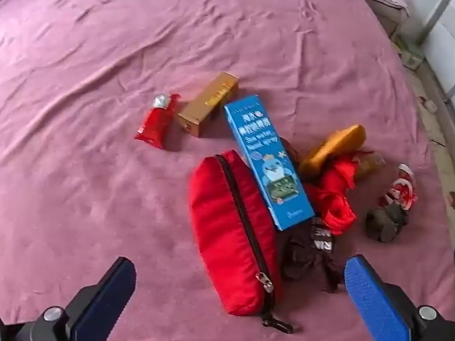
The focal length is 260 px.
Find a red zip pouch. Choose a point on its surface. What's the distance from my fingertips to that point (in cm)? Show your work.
Where the fingertips would meet: pixel (240, 254), depth ≈ 13.1 cm
Red zip pouch: pixel (235, 233), depth ≈ 30.8 cm
Forward = object depth - fingertip depth = 30.8 - 13.1 = 17.7 cm
Right of the fingertips ≈ -0.6 cm
Down from the fingertips ≈ 2.1 cm
Straight-line distance = √(forward² + right² + down²) = √(17.7² + (-0.6)² + 2.1²) = 17.8 cm
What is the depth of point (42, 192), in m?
0.31
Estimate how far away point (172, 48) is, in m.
0.49
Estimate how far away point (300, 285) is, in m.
0.31
